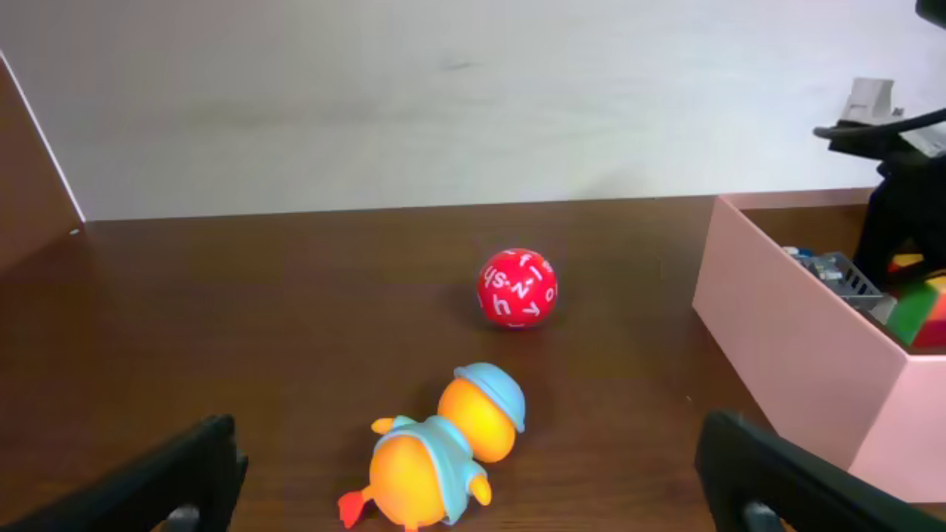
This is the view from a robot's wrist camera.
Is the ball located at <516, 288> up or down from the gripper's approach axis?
The gripper should go down.
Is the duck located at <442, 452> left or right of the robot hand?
Confirmed: left.
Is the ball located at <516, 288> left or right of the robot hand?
Confirmed: right.
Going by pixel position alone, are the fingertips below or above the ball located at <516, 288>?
The fingertips appear below the ball located at <516, 288> in the picture.
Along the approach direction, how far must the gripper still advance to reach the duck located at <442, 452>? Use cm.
That'd be 11 centimeters.
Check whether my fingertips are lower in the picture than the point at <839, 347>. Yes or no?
Yes.
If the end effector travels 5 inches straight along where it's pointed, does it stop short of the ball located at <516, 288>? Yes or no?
Yes.
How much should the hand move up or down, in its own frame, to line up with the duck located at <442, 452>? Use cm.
The gripper should go 12 centimeters down.
